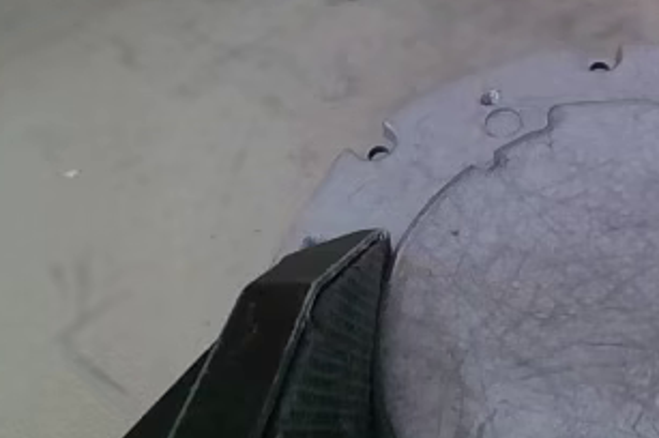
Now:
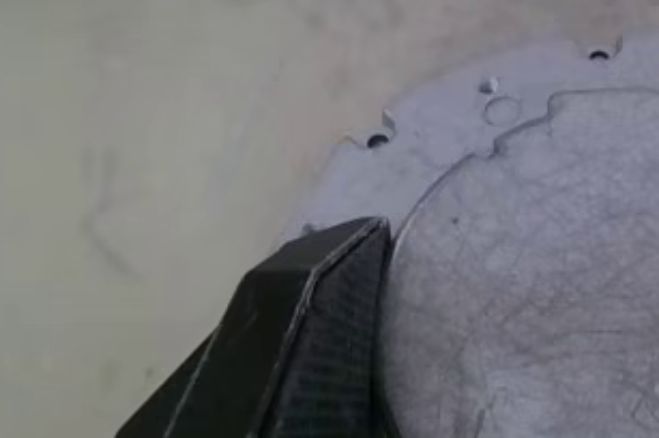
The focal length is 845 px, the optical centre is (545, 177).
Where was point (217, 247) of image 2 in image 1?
hidden
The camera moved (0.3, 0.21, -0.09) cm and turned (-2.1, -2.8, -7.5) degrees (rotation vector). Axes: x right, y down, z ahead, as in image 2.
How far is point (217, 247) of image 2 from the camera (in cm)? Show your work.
Match in image 1: hidden, so can't triangulate
Depth ≈ 13.5 cm
